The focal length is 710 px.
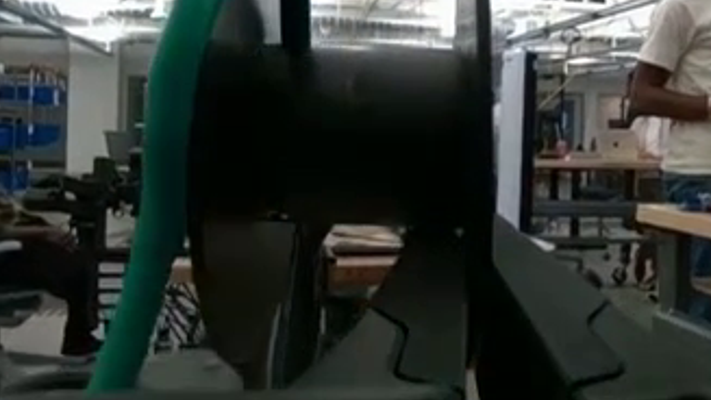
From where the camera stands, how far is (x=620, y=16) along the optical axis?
5.498 meters

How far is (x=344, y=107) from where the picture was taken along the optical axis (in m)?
0.108

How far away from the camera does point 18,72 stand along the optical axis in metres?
5.487

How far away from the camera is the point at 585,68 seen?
17.740ft

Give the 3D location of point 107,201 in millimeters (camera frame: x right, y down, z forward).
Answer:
(-746, -1, 2165)

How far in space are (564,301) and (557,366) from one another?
14 mm

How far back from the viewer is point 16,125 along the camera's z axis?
5428 mm

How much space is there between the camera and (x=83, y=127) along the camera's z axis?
541.3 centimetres

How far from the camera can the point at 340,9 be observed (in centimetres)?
550.6

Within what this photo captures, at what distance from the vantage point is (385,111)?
108mm

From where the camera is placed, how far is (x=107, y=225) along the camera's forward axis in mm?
2185

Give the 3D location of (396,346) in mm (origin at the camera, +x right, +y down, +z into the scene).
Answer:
(4, 13, 66)

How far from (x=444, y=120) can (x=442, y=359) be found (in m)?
0.052

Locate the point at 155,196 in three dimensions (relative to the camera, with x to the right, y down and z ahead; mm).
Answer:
(-26, -1, 94)

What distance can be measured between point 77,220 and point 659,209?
1.661 meters

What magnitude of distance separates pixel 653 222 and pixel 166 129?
6.442ft

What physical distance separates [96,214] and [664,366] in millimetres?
2239
